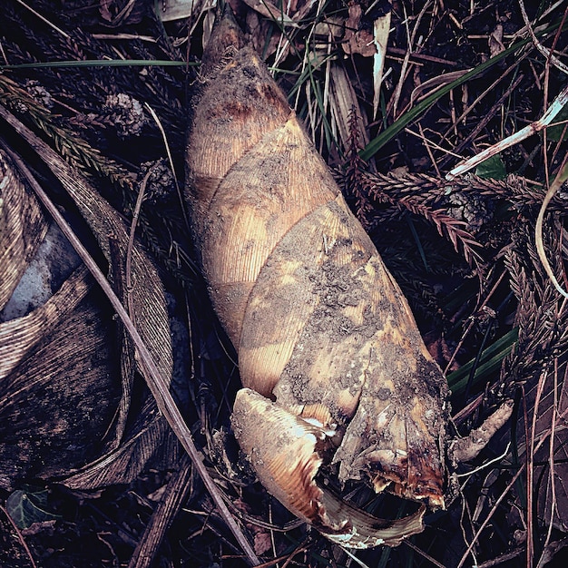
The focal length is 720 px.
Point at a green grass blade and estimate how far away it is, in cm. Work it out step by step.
Location: (484, 363)
Opposite edges: (450, 389), (518, 334)
Size in the image = √((518 − 450)² + (389 − 334)²) = 87 px
Physical size ≈ 4.1 cm
Distance from the camera = focal length × physical size / size in the image = 720 × 4.1 / 87 = 33.9 cm
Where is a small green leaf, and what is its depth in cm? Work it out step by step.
Location: (28, 507)
Opposite edges: (6, 504), (57, 515)
Size in the image = √((57 − 6)² + (515 − 504)²) = 52 px
Physical size ≈ 2.4 cm
Distance from the camera = focal length × physical size / size in the image = 720 × 2.4 / 52 = 33.2 cm
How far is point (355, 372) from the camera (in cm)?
27.7
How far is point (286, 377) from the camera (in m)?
0.280
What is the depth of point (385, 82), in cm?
36.1
